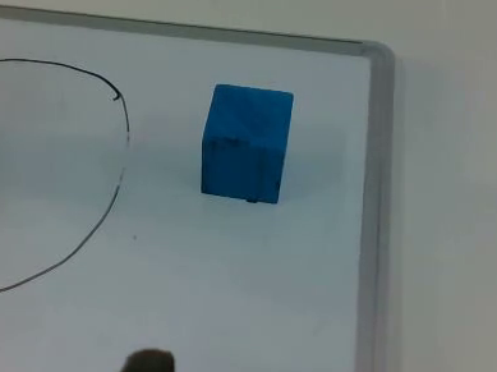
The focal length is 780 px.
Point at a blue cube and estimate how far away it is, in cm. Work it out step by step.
Pixel: (248, 120)
Opposite edges: (236, 196), (252, 89)
Apparent size = √((252 − 236)² + (196 − 89)²) = 108 px
Actual size ≈ 6.8 cm
Depth = focal length × actual size / apparent size = 780 × 6.8 / 108 = 49.1 cm
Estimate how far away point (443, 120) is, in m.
0.547
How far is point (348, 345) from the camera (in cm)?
42.6
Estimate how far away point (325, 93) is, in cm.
56.1
